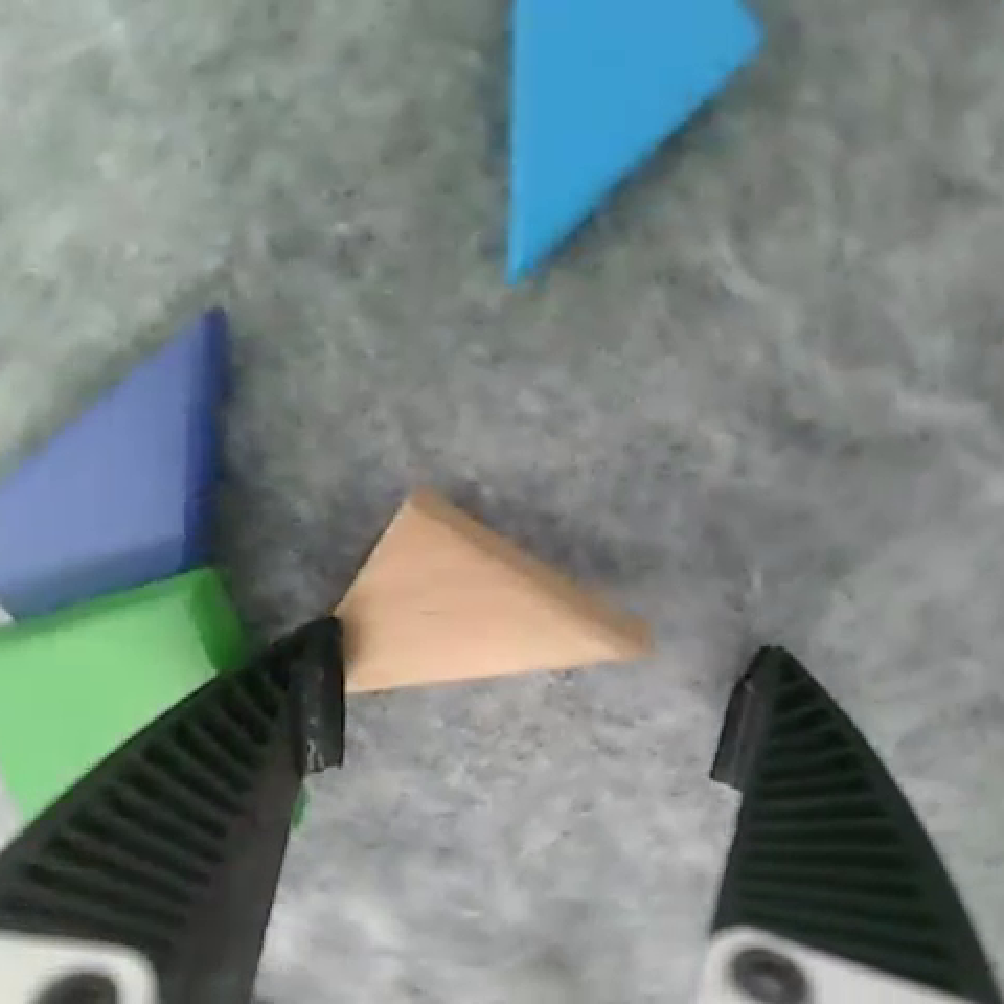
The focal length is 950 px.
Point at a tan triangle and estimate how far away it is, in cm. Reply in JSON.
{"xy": [465, 609], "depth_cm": 11.6}
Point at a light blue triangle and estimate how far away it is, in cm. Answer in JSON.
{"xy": [603, 95], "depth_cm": 9.5}
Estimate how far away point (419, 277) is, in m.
0.111
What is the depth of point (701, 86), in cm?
9.3
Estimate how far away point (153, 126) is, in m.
0.112
